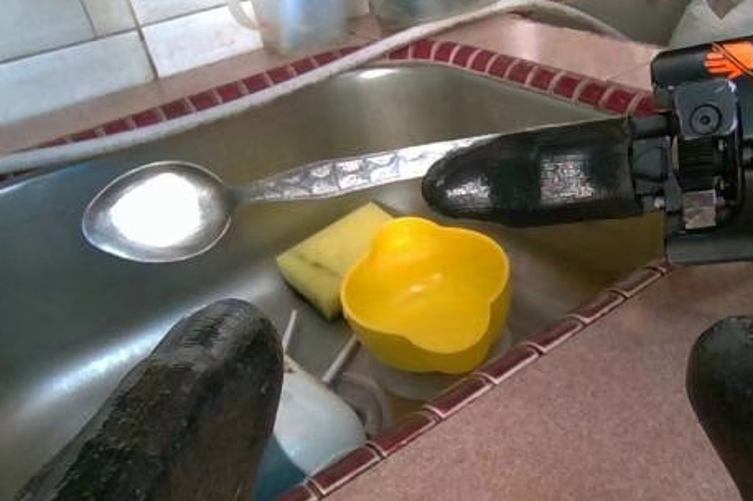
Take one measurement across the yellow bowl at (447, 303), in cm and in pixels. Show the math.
Real span ≈ 10.7 cm
Opposite edges: (343, 277), (507, 318)
Span in pixels = √((507 − 343)² + (318 − 277)²) = 169 px
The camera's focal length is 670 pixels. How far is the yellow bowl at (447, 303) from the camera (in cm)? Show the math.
Distance from the camera = focal length × real span / span in pixels = 670 × 10.7 / 169 = 42.4 cm
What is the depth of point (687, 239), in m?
0.180
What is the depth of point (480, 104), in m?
0.455
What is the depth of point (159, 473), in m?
0.064
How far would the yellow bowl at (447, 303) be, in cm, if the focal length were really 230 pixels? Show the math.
Distance from the camera = focal length × real span / span in pixels = 230 × 10.7 / 169 = 14.6 cm
